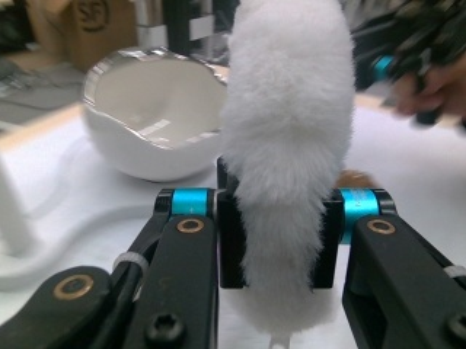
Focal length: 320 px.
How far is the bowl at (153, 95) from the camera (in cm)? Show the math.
True size: about 12.9 cm
Edge pixels: (154, 48), (154, 181)
Apparent size = 181 - 48 = 133 px
Depth = focal length * true size / apparent size = 320 * 12.9 / 133 = 31.0 cm
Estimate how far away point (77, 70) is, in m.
2.456
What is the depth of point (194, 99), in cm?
32.9
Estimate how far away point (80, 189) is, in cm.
28.8
